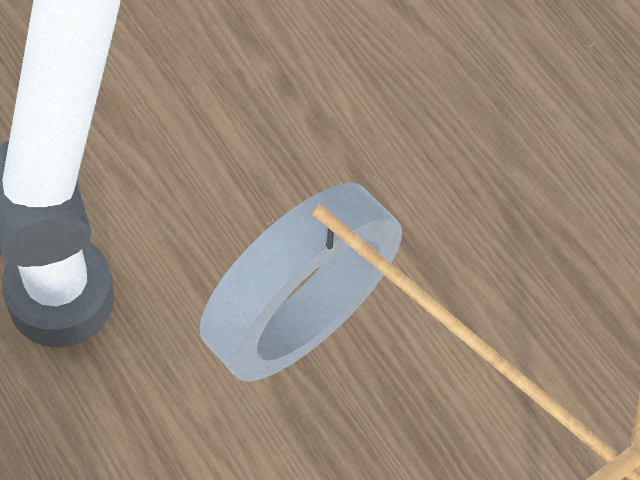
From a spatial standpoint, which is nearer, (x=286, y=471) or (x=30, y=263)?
(x=30, y=263)

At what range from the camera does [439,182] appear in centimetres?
103.2

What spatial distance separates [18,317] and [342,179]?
241 mm

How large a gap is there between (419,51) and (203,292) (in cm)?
24.5

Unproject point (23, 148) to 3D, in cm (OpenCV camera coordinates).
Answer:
(-15.6, -4.8, 79.3)

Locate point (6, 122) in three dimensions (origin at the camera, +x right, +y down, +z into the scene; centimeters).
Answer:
(-21.7, -8.1, 104.2)

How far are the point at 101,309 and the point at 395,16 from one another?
0.32 m

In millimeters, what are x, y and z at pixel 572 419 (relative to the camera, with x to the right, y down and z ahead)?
(109, 78, 652)

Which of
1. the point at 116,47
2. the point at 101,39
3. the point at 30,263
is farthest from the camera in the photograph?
the point at 116,47

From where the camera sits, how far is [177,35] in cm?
108.2

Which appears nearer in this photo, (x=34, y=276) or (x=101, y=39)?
(x=101, y=39)

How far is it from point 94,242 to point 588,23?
39.4cm

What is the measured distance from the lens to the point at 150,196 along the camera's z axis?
1.02 metres

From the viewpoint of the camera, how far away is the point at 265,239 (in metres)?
0.65

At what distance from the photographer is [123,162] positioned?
3.381ft

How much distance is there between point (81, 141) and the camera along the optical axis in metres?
0.80

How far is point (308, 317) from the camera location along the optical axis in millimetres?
732

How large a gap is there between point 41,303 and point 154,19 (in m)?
0.26

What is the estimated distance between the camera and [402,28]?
3.582ft

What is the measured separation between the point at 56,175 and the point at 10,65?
0.28 meters

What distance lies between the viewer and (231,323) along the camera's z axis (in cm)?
66.0

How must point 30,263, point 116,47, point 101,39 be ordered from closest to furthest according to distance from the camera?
point 101,39 → point 30,263 → point 116,47

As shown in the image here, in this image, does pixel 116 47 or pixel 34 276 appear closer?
pixel 34 276
